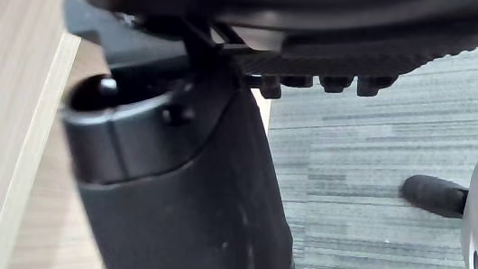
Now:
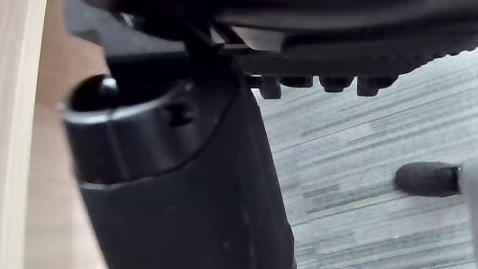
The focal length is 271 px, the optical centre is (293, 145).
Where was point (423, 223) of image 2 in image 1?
[417, 236]
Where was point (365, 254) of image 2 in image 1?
[351, 248]
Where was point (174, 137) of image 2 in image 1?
on the gripper
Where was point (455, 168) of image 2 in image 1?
[467, 191]
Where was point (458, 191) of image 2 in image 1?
[462, 215]
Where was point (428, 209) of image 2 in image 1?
[427, 225]
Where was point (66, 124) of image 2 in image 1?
on the gripper
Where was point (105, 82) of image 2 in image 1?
on the gripper
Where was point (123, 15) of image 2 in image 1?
on the gripper
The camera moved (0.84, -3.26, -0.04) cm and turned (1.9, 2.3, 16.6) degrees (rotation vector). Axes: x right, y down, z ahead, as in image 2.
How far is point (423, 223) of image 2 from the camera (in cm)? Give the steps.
Match in image 1: (417, 236)
Lens distortion: small
With the camera's turn undone = (417, 236) rotated by (-1.9, -2.3, -16.6) degrees = (427, 207)
Shift in y = 207 - 223 = -16 px
Pixels from centre = 207 - 145 = 62 px
Depth = (focal length · move down - pixels from centre · move ahead) / shift = (271 · (-3.26) - 62 · (-0.04)) / (-16) = (-883.46 - (-2.48)) / (-16) = -880.98 / (-16) = 55.1 cm
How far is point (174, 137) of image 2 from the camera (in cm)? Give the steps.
Match in image 1: it moves with the camera, so can't triangulate
Depth ≈ 5.0 cm
